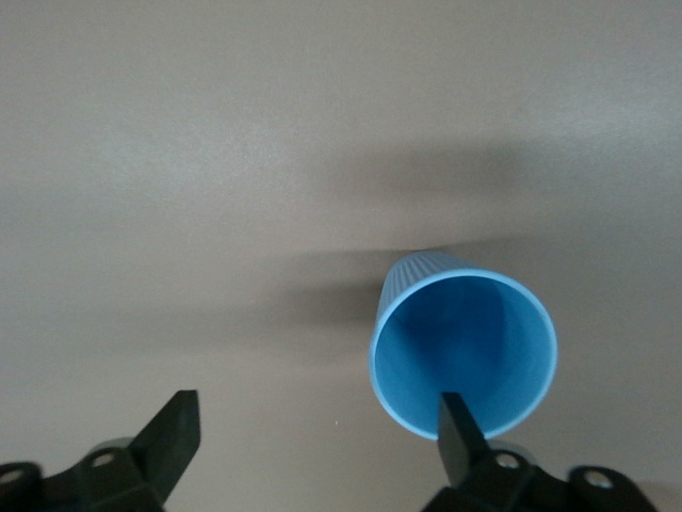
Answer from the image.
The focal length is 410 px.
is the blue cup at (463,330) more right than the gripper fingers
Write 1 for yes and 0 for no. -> 1
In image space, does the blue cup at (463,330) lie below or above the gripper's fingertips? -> above
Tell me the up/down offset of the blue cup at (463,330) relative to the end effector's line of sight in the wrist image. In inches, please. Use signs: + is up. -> +0.4
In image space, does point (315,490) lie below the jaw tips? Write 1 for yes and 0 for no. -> 1
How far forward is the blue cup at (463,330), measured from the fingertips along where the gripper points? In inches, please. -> 4.0
